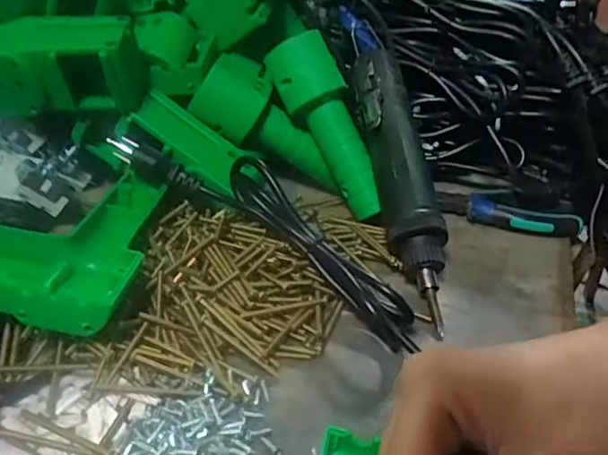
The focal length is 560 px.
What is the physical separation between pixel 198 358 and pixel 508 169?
1.088 ft

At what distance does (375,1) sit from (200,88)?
0.187 m

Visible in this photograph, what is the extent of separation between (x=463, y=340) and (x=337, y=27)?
0.324 m

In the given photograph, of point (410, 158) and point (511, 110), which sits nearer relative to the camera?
point (410, 158)

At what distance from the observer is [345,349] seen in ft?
1.126

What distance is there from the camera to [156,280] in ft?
1.096

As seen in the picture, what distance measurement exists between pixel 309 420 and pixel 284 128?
0.807 ft

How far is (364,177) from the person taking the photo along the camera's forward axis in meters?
0.444

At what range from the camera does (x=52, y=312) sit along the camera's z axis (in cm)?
28.6

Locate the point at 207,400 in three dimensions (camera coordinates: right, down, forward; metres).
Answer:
(-0.051, 0.091, 0.297)

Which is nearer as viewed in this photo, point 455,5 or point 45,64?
point 45,64

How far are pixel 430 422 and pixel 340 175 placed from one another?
29.3 centimetres

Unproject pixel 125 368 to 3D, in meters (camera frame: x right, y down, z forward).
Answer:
(-0.096, 0.076, 0.305)

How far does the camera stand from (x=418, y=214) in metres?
0.389

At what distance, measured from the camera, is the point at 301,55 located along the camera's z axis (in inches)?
16.54

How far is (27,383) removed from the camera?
29.8 centimetres

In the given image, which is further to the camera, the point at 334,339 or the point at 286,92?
the point at 286,92

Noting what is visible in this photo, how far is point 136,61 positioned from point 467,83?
27.7 centimetres

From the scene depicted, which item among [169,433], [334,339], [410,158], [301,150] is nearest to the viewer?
[169,433]

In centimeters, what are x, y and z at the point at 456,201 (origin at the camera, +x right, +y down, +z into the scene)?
(13.2, -2.3, 48.6)

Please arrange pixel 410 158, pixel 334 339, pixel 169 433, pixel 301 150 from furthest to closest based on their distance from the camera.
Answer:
pixel 301 150, pixel 410 158, pixel 334 339, pixel 169 433

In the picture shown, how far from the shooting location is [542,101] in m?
0.491

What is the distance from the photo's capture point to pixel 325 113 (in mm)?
443
